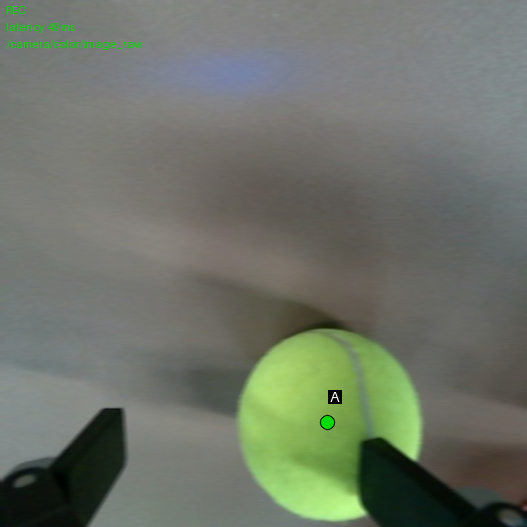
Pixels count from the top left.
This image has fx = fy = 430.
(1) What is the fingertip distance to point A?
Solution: 1.6 inches
